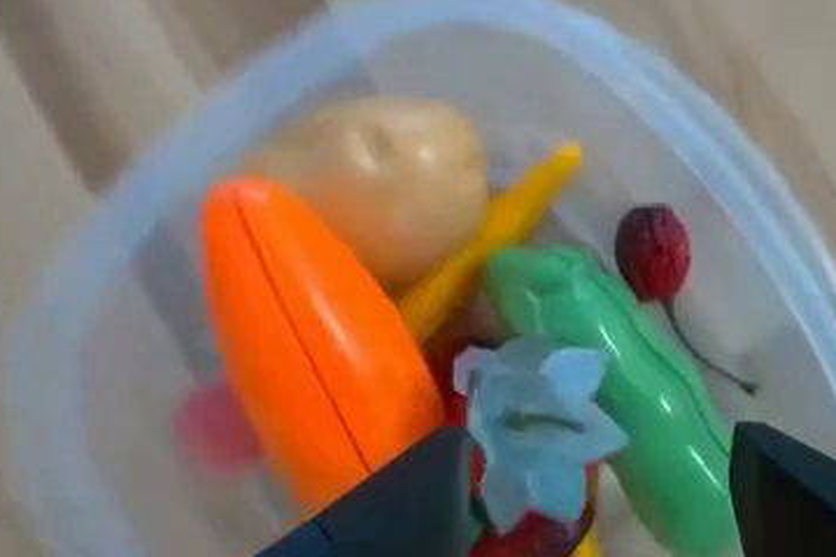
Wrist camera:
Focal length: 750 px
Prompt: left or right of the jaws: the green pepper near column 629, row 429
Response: right

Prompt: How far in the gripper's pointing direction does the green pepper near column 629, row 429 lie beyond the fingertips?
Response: around 5.2 cm

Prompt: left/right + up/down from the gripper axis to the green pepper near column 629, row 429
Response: 1.1 cm right; 2.4 cm down

